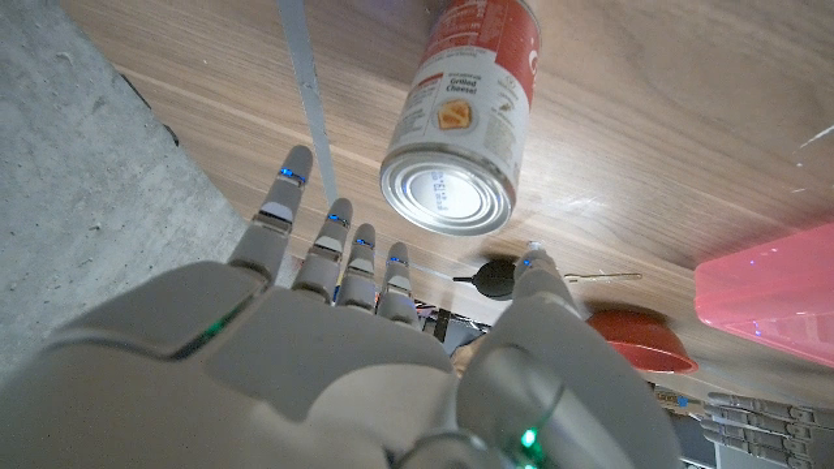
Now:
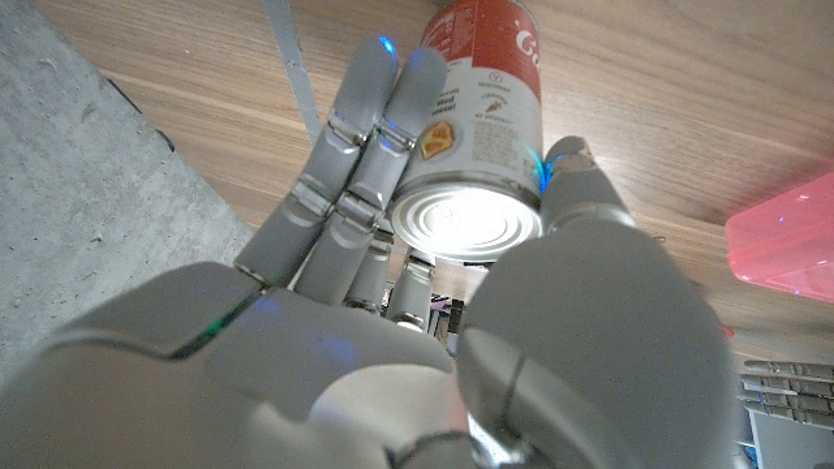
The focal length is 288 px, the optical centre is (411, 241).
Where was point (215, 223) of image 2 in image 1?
[212, 216]
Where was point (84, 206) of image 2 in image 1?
[86, 195]
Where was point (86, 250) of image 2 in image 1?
[84, 238]
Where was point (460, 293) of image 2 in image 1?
[447, 303]
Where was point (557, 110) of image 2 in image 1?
[548, 155]
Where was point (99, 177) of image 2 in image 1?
[103, 168]
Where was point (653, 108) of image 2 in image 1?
[635, 165]
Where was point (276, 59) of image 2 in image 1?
[291, 79]
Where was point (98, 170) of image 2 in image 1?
[103, 160]
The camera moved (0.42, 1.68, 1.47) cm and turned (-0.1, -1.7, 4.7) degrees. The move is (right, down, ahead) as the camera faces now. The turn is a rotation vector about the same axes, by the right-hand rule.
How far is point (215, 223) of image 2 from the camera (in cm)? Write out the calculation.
In image 1: (212, 216)
Lens distortion: small
Without the rotation = (212, 216) rotated by (0.1, 1.7, -4.7) degrees = (223, 232)
Parallax in y = 232 - 223 = 9 px, too small to triangulate
Depth ≈ 52.6 cm
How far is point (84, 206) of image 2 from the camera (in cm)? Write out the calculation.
In image 1: (86, 195)
Lens distortion: small
Without the rotation = (86, 195) rotated by (0.1, 1.7, -4.7) degrees = (102, 222)
Parallax in x = 102 - 84 = 18 px
Pixels from centre = 102 - 411 = -309 px
Depth = (focal length × move right - pixels from centre × move ahead) / parallax = (288 × 0.42 - (-309) × 1.47) / 18 = (120.96 - (-454.23)) / 18 = 575.19 / 18 = 32.0 cm
